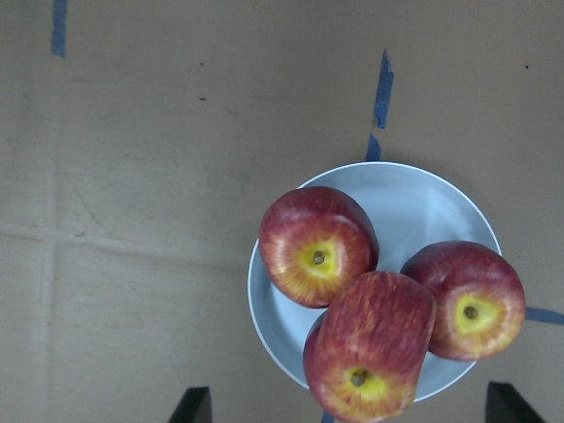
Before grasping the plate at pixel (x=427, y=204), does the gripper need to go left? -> No
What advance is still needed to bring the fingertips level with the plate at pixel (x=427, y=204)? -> 16.8 cm
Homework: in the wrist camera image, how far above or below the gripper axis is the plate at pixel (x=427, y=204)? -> Up 6.4 cm
